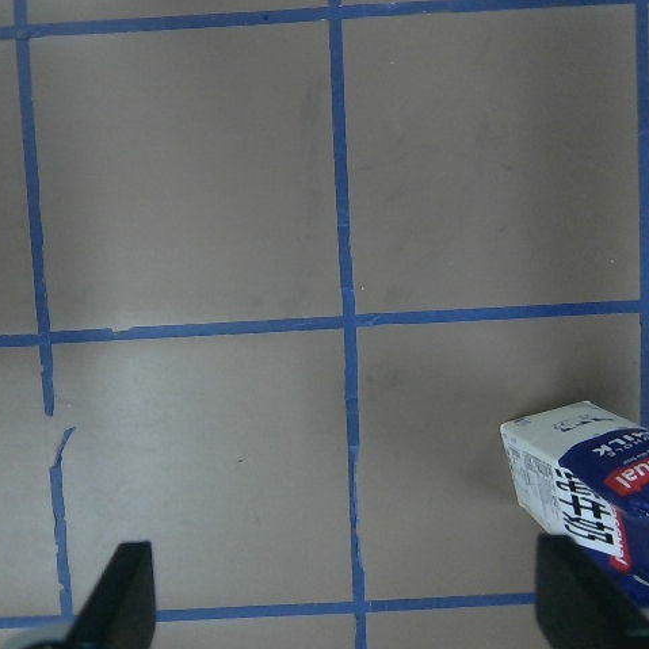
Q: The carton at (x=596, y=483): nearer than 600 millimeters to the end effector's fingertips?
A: yep
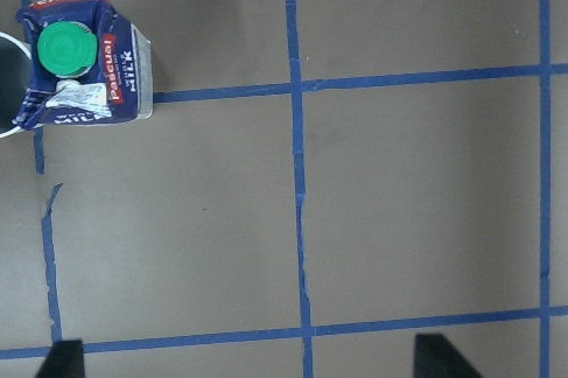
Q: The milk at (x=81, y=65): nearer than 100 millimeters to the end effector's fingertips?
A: nope
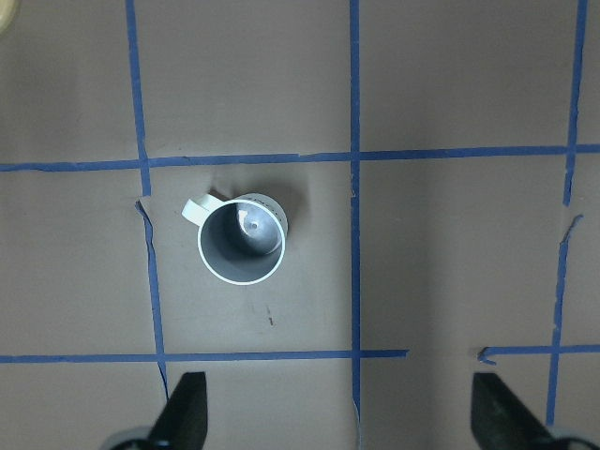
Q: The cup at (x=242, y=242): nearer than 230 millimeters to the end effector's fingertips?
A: nope
